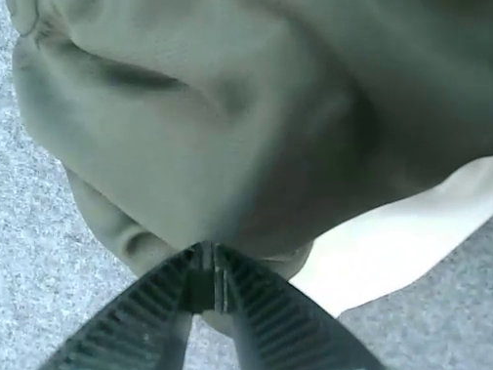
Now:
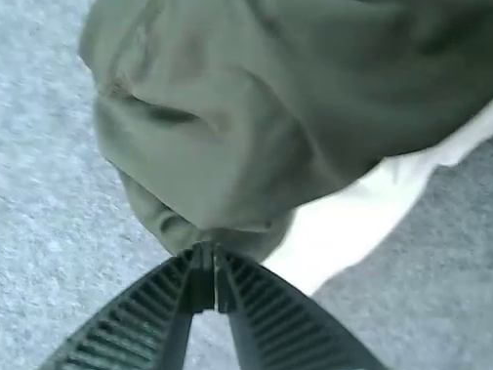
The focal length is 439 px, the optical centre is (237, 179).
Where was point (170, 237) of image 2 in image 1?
[140, 260]
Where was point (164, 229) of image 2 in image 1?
[131, 250]
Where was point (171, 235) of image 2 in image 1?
[141, 258]
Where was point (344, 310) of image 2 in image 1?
[369, 334]
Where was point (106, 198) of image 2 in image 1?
[44, 185]
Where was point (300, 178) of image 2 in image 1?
[349, 183]
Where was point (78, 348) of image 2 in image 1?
on the gripper
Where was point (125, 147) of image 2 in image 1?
[64, 125]
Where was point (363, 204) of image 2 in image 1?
[425, 212]
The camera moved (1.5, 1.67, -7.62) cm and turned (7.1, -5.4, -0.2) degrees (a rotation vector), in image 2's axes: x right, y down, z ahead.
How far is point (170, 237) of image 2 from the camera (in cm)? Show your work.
Same point in image 1: (140, 260)
Lens distortion: small
With the camera's turn undone = (140, 260) rotated by (-7.1, 5.4, 0.2) degrees = (180, 316)
Disparity in y = 316 − 237 = 79 px
Pixels from centre = 316 − 179 = 137 px
Depth = (focal length × move down − pixels from centre × move ahead) ÷ disparity = (439 × 1.67 − 137 × (-7.62)) ÷ 79 = (733.13 − (-1043.94)) ÷ 79 = 1777.07 ÷ 79 = 22.5 cm
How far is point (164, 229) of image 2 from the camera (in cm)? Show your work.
Same point in image 1: (131, 250)
Lens distortion: small
With the camera's turn undone = (131, 250) rotated by (-7.1, 5.4, 0.2) degrees = (171, 305)
Disparity in y = 305 − 229 = 76 px
Pixels from centre = 305 − 179 = 126 px
Depth = (focal length × move down − pixels from centre × move ahead) ÷ disparity = (439 × 1.67 − 126 × (-7.62)) ÷ 76 = (733.13 − (-960.12)) ÷ 76 = 1693.25 ÷ 76 = 22.3 cm
